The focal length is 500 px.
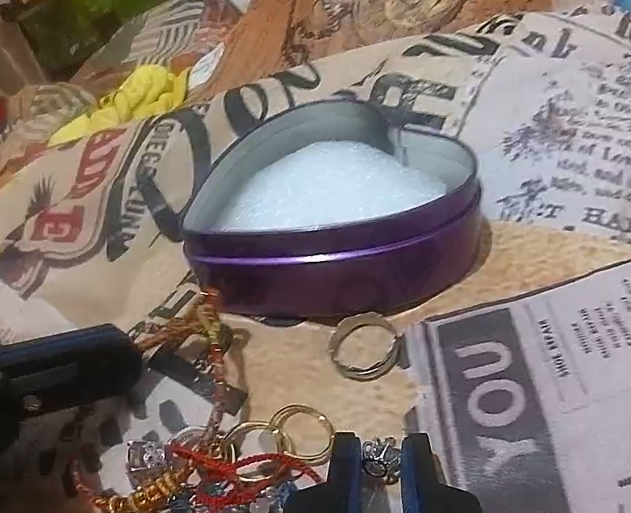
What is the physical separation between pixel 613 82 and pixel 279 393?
0.22m

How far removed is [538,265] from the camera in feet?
0.52

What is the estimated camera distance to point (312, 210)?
17.3 cm

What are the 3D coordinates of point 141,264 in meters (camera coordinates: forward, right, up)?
(0.234, -0.085, -0.002)

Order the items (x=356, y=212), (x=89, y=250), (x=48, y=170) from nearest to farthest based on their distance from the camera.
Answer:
(x=356, y=212) → (x=89, y=250) → (x=48, y=170)

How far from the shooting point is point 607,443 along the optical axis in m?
0.11

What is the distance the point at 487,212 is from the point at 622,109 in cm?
9.8

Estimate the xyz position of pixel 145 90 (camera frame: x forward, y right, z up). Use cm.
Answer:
(58.5, -21.7, 21.3)

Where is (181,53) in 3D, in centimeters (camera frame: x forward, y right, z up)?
(90.9, -27.0, 40.5)

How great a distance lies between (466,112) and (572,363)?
14.4 centimetres

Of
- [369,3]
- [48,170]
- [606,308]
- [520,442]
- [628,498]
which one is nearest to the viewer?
[628,498]

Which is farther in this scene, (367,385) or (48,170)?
(48,170)

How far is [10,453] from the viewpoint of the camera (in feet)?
0.46

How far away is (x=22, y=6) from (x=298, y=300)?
171.3cm

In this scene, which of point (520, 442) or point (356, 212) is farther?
point (356, 212)

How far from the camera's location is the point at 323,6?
50.0 centimetres

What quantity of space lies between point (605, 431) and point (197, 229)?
0.14m

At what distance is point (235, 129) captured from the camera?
0.30 meters

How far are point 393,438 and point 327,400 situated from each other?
0.080 ft

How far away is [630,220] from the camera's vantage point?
160mm

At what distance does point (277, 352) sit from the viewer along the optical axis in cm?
15.8

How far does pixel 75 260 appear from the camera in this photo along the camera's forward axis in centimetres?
25.9

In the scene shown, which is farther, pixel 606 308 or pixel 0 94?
pixel 0 94
